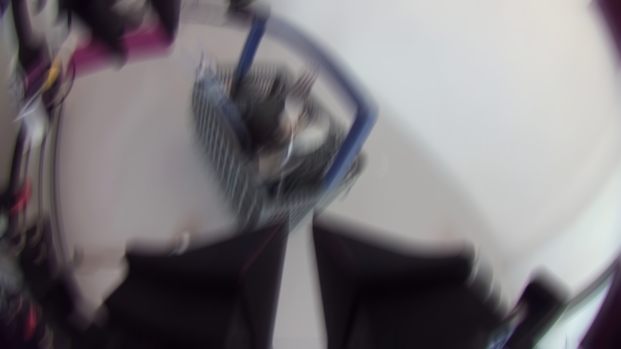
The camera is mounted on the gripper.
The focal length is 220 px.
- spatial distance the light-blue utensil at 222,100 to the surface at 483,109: 68.7cm
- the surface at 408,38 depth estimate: 57.8cm
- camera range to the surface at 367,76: 73.3cm
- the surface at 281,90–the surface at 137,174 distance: 26.6cm
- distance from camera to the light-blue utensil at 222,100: 25.0cm
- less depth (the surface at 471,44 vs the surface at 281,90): the surface at 281,90
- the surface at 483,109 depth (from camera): 47.9cm
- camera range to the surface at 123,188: 23.4cm
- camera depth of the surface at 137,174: 25.6cm
